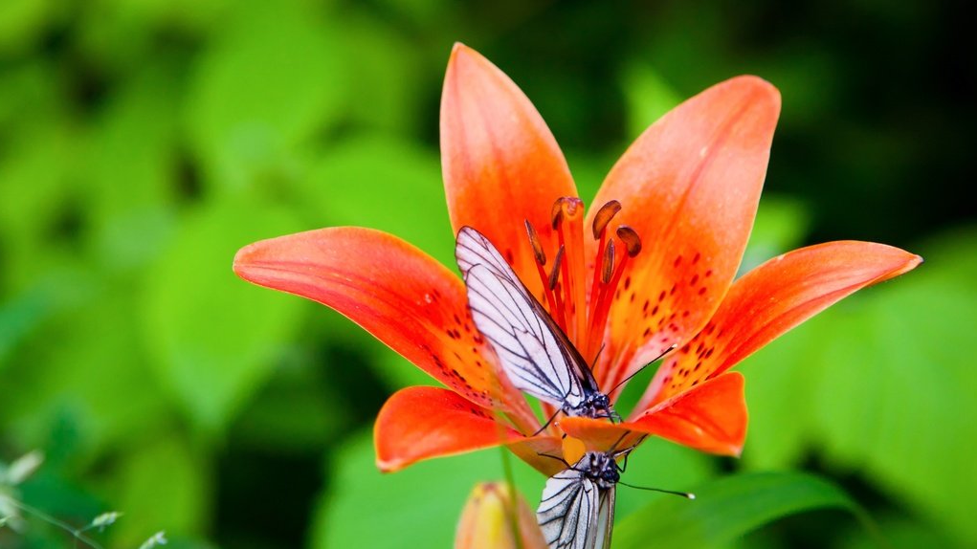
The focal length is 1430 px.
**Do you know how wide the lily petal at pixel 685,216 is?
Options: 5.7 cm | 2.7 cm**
2.7 cm

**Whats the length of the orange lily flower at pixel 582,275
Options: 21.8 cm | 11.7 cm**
11.7 cm

